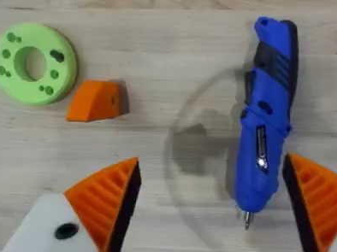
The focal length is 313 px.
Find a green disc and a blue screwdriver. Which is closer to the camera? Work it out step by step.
Green disc: at (34, 63), depth ≈ 36.3 cm
Blue screwdriver: at (265, 112), depth ≈ 31.9 cm
Comparison: 31.9 < 36.3
Closer: blue screwdriver
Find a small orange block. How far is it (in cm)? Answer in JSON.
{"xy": [96, 99], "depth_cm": 29.6}
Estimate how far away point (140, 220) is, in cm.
38.6
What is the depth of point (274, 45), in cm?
31.3
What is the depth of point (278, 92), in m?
0.316
